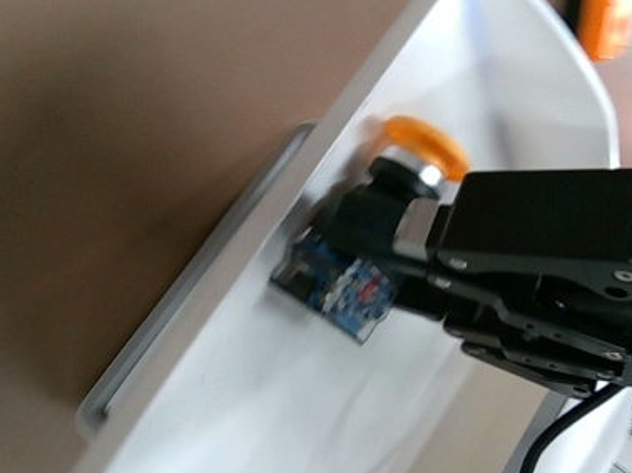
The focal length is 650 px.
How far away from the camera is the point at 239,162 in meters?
0.497

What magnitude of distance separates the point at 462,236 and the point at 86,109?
270 mm

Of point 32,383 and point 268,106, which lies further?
point 268,106

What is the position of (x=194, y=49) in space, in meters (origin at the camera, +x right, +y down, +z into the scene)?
(-0.076, -0.118, 0.435)

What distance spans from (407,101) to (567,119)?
0.101 meters

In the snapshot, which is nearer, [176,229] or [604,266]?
[604,266]

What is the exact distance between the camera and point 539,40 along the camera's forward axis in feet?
0.919

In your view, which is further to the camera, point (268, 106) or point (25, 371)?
point (268, 106)

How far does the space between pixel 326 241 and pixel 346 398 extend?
115 mm

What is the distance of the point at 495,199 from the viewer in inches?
8.11

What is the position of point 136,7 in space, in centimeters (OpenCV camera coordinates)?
(-10.2, -13.0, 39.6)

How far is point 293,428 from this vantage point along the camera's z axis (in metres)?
0.295

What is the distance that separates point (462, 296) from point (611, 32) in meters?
0.683

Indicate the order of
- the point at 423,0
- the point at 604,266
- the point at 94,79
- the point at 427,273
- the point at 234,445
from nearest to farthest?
the point at 604,266 < the point at 427,273 < the point at 423,0 < the point at 234,445 < the point at 94,79

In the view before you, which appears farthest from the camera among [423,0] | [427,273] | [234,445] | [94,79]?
[94,79]

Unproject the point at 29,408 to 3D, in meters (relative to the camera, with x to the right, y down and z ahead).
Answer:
(-0.189, 0.115, 0.437)

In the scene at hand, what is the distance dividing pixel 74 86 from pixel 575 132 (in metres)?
0.273

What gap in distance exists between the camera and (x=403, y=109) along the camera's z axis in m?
0.263

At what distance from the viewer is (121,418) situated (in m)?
0.208

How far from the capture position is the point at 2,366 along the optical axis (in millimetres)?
412

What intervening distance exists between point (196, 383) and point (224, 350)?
0.016m

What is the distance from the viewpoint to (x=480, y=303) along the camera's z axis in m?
0.239

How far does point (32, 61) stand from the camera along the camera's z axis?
36.4 cm
